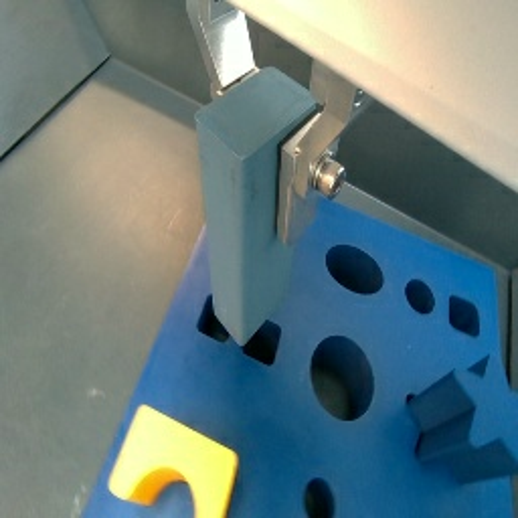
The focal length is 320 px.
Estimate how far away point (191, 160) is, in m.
0.347
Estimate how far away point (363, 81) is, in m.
0.073
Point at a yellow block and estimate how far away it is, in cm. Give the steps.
Location: (156, 452)
Opposite edges: (121, 447), (230, 490)
Size in pixels = √((230 − 121)² + (490 − 447)²) = 117 px
Physical size ≈ 5.0 cm
Depth = focal length × physical size / size in pixels = 320 × 5.0 / 117 = 13.7 cm
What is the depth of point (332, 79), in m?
0.100
